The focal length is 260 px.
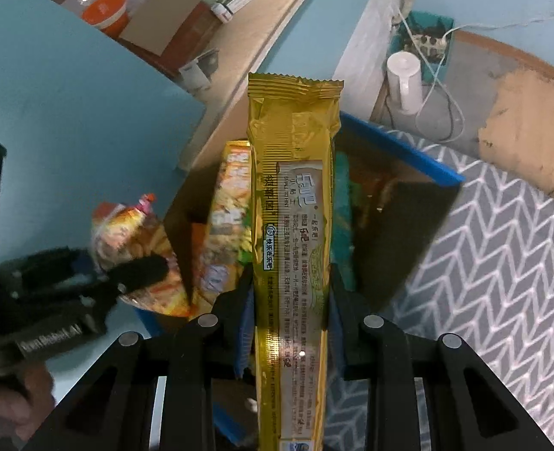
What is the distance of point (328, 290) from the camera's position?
0.102 metres

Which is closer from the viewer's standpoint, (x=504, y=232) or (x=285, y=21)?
(x=504, y=232)

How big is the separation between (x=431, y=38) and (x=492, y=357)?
4.014ft

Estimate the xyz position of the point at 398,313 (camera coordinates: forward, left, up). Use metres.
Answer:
(0.248, -0.126, -0.095)

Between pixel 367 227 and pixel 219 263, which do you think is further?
pixel 367 227

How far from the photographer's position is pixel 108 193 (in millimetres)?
314

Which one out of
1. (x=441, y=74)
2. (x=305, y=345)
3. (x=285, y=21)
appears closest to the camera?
(x=305, y=345)

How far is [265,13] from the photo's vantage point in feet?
1.207

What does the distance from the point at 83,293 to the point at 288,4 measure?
504mm

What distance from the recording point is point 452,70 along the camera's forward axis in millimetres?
826

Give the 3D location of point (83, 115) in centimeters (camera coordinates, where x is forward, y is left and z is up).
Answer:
(23.7, 23.8, 12.6)

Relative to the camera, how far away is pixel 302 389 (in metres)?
0.102

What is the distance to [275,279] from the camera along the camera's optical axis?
103 millimetres

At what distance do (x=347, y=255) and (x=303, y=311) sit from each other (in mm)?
128

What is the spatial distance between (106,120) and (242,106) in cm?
18.2

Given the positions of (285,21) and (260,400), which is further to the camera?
(285,21)

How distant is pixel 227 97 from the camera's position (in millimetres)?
363

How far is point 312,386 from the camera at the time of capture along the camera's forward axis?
102 mm

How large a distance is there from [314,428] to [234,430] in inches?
6.13

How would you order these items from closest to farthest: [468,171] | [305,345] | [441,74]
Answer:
[305,345] → [468,171] → [441,74]

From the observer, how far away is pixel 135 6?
0.294 metres

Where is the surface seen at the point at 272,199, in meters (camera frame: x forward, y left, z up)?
(0.103, 0.002, 0.010)

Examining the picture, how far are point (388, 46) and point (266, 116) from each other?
44.34 inches
